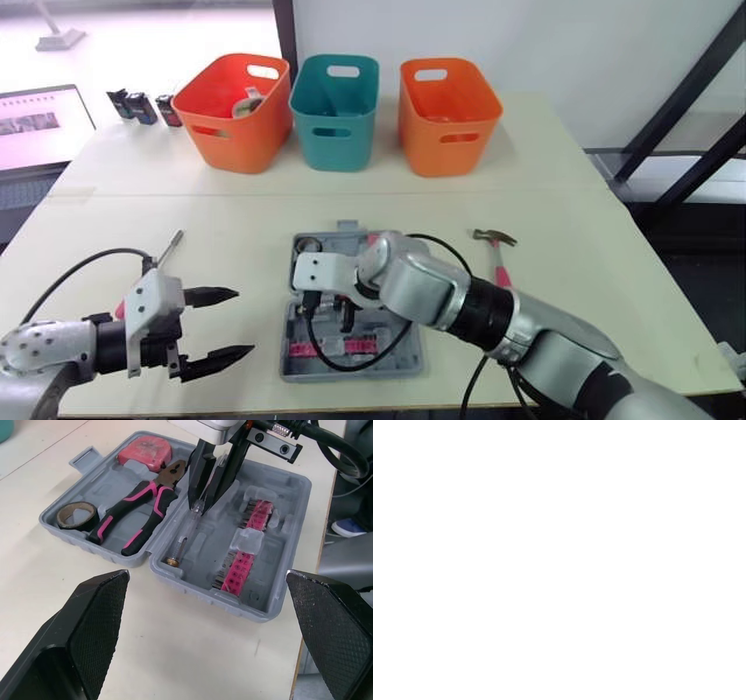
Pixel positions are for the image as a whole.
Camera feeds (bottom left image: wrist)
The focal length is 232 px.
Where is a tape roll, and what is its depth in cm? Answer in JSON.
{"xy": [76, 514], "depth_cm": 24.8}
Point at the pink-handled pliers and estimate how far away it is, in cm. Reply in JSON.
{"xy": [154, 521], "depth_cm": 24.2}
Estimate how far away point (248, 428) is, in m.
0.167
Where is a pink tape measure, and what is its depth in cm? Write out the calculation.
Location: (150, 454)
Edges: (125, 447), (171, 458)
Span in the image = √((171 − 125)² + (458 − 447)²) = 47 px
Real span ≈ 6.2 cm
Distance from the camera = focal length × real span / span in the image = 232 × 6.2 / 47 = 30.6 cm
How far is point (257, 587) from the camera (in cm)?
21.2
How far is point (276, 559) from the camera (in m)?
0.228
